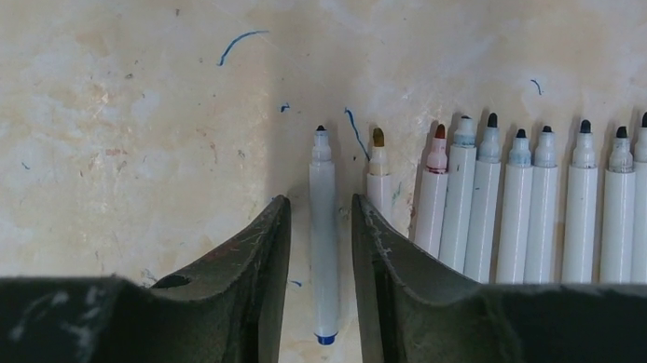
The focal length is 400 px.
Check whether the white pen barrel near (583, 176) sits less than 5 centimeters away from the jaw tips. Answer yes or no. No.
